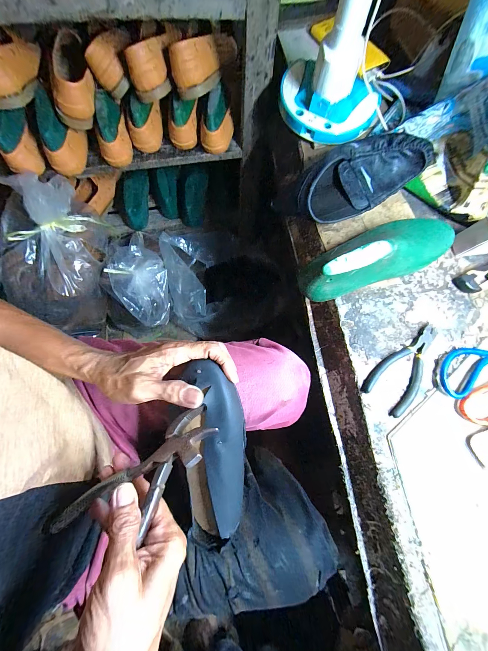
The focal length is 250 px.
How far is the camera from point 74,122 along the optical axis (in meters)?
0.554

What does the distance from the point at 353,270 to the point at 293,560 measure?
0.402 meters

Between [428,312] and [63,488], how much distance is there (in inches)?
22.25

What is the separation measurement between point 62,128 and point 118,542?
751mm

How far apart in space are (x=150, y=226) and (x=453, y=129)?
80.6 centimetres

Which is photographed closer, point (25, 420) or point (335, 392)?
point (25, 420)

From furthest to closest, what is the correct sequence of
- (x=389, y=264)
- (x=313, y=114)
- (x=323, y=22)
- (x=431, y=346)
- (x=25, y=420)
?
(x=323, y=22), (x=313, y=114), (x=431, y=346), (x=389, y=264), (x=25, y=420)

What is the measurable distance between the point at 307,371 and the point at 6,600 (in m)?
0.407

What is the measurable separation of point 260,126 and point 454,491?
761mm

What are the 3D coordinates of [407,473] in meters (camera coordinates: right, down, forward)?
(0.222, 0.201, 0.343)

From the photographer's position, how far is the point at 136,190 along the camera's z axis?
85.9 centimetres

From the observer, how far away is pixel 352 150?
0.420 meters

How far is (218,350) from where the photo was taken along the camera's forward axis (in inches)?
11.75

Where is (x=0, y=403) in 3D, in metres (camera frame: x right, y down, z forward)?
(-0.239, 0.076, 0.249)

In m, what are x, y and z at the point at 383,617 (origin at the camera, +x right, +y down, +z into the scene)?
(0.191, 0.399, 0.346)

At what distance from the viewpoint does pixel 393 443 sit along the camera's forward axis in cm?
35.4

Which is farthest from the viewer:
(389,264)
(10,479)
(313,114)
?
(313,114)

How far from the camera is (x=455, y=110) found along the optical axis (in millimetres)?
374

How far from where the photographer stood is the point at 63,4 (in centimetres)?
37.1

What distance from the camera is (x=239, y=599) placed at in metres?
0.331

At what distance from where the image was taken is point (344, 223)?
44.2 cm

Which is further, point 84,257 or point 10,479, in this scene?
point 84,257

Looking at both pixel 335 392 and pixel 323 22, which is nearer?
pixel 335 392
